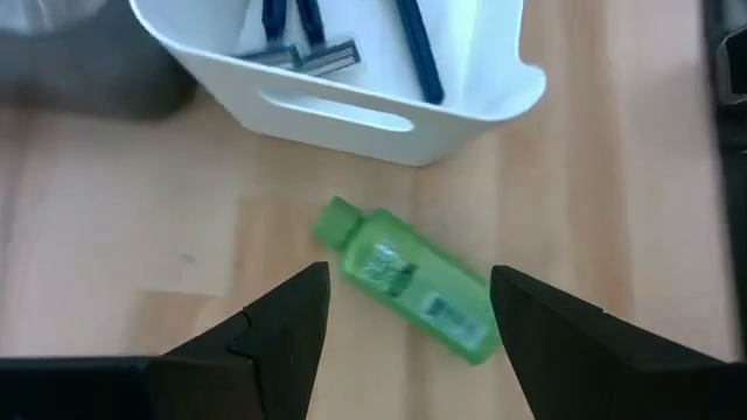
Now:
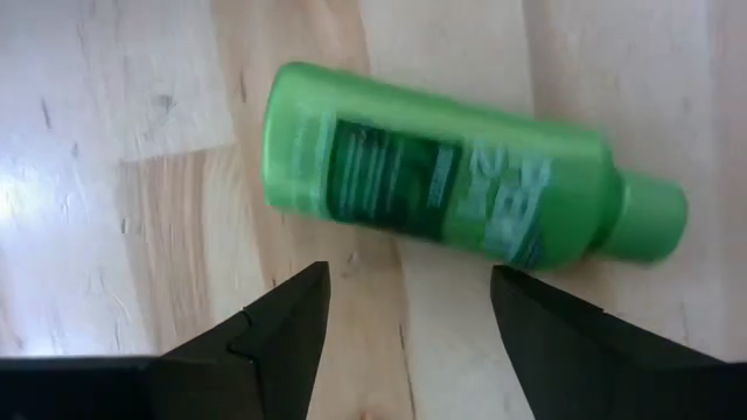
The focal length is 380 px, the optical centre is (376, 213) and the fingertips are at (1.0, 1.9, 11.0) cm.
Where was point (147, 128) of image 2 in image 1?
[171, 270]
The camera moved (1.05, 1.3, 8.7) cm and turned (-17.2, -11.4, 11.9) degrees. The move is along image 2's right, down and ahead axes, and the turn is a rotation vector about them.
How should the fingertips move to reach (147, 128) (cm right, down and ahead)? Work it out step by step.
Match in image 1: (171, 270)
Lens distortion: small
Without the rotation = (171, 270) rotated by (17.2, 11.4, -11.9) degrees = (265, 186)
Parallax in x = 265 - 147 = 118 px
Pixels from centre = 265 - 376 = -111 px
Depth = (focal length * move right - pixels from centre * move ahead) / parallax = (380 * 1.05 - (-111) * 8.7) / 118 = (399 - (-965.7)) / 118 = 1364.7 / 118 = 11.6 cm
Right of the camera = (x - centre x) * depth / focal length = (147 - 376) * 11.6 / 380 = -7.0 cm
Down from the camera = (y - centre y) * depth / focal length = (128 - 213) * 11.6 / 380 = -2.6 cm
From the fingertips = (right, down, depth) - fingertips = (-7.0, -2.6, 11.6) - (1.0, 1.9, 11.0) = (-8.0, -4.5, 0.6) cm
Between the fingers? no
